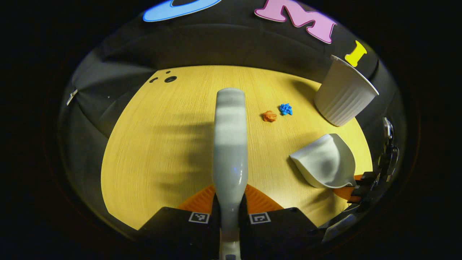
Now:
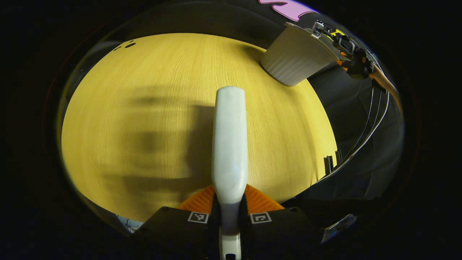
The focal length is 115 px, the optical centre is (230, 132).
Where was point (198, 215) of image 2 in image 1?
on the gripper
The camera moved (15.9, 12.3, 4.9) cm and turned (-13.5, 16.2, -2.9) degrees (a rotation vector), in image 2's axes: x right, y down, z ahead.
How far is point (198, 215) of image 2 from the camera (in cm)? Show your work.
Match in image 1: it moves with the camera, so can't triangulate
Depth by eye ≈ 6.2 cm
